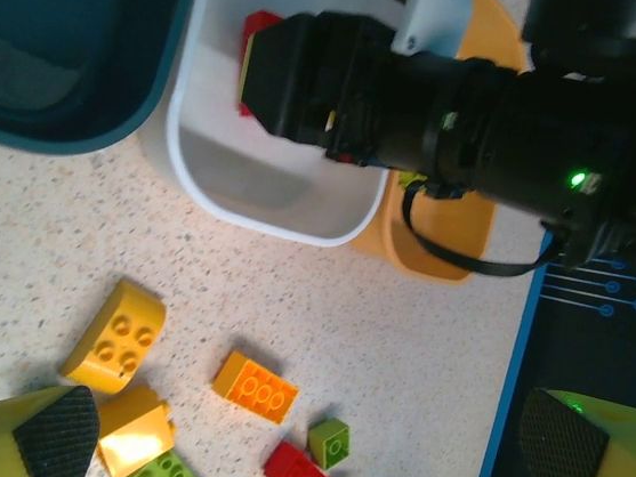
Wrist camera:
the yellow brick near x=114, y=338 z distance from camera	24 cm.
pixel x=521, y=345 distance to camera	72 cm.
the small green brick near x=329, y=441 camera range	39 cm.
the orange brick near x=256, y=387 vs pixel x=69, y=276 depth delta	7 cm.
the orange brick near x=256, y=387–the small green brick near x=329, y=441 distance	11 cm.
camera depth of pixel x=45, y=393	8 cm.
front-most of pixel x=492, y=192, pixel x=509, y=433	Pixel x=492, y=192.
